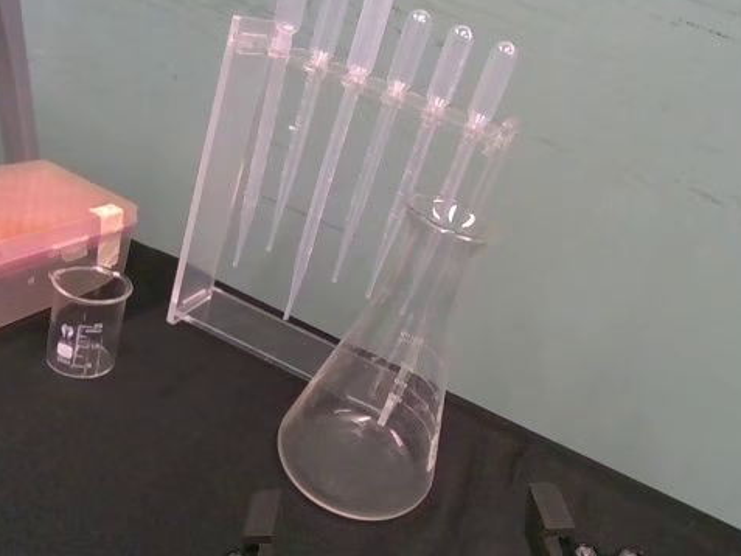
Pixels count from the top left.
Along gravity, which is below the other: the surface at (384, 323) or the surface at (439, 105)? the surface at (384, 323)
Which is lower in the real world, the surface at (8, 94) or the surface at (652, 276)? the surface at (652, 276)
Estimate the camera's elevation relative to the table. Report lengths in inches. about 9.0 inches
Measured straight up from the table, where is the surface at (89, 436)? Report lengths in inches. about 0.0 inches
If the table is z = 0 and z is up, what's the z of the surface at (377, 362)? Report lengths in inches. about 2.9 inches
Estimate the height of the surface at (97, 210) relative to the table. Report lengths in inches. about 2.0 inches
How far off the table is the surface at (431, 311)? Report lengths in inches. about 4.3 inches
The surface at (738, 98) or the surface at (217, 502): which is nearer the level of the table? the surface at (217, 502)
